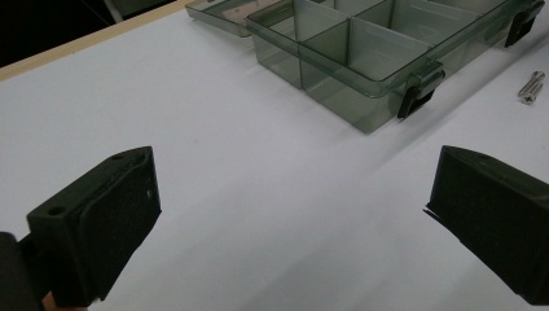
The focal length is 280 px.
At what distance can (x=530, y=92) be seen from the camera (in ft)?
0.602

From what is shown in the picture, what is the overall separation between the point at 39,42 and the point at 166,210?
5.696 feet

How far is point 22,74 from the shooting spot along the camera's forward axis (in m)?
0.297

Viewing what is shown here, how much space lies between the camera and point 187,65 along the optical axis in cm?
26.4

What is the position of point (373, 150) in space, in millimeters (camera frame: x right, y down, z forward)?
(61, -3, 172)

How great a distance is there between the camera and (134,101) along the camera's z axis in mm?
238

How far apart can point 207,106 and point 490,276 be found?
198 mm

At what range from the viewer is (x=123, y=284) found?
5.47 inches

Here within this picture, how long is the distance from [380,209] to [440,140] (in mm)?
64

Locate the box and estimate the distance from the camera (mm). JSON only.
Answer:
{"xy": [361, 58], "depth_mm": 209}

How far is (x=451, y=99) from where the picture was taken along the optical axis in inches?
7.54

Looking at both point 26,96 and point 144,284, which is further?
point 26,96

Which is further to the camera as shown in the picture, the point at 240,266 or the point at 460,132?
the point at 460,132

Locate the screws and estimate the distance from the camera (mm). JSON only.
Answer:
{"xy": [535, 88], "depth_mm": 186}

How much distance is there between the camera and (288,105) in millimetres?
209

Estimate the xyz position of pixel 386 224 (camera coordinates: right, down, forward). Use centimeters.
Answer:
(5.6, 3.5, 14.1)

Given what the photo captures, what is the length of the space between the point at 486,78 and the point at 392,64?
7.3cm

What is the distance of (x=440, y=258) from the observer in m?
0.127

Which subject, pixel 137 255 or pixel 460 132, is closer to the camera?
pixel 137 255
